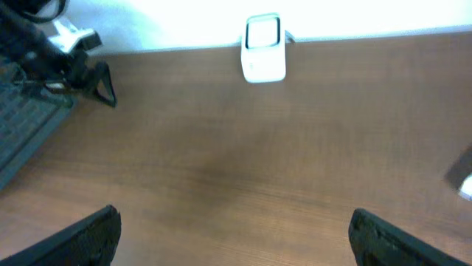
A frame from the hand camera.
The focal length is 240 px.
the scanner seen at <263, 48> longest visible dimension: 0.147 m
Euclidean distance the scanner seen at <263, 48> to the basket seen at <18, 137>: 0.580 m
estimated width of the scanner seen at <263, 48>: 0.090 m
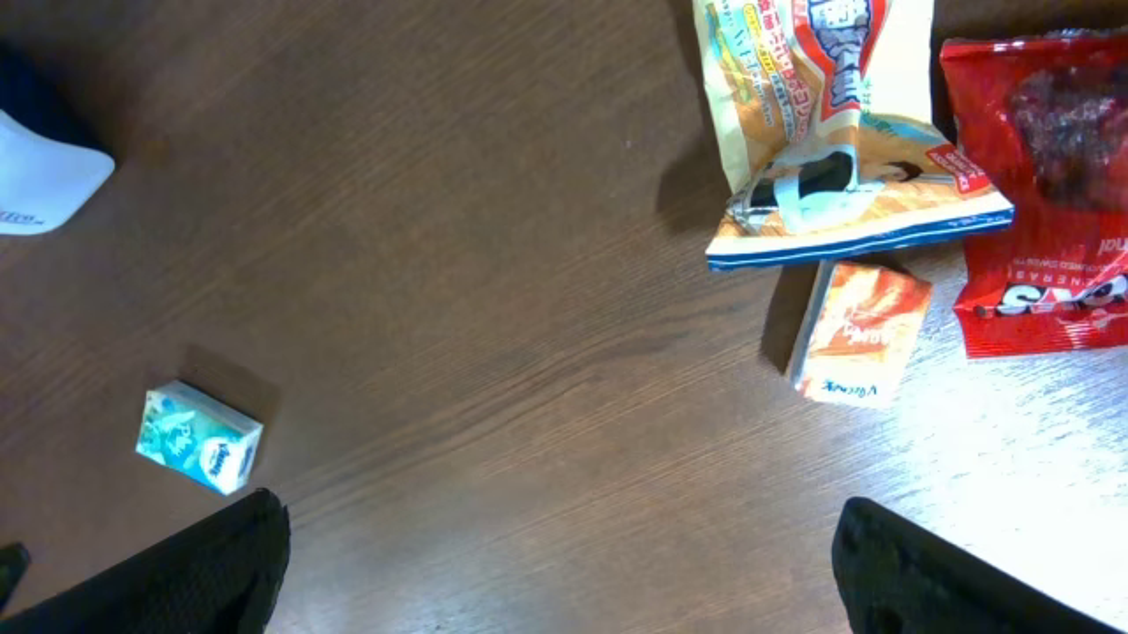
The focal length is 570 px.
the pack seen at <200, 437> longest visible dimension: 0.080 m
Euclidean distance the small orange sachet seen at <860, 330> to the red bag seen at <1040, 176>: 0.105 m
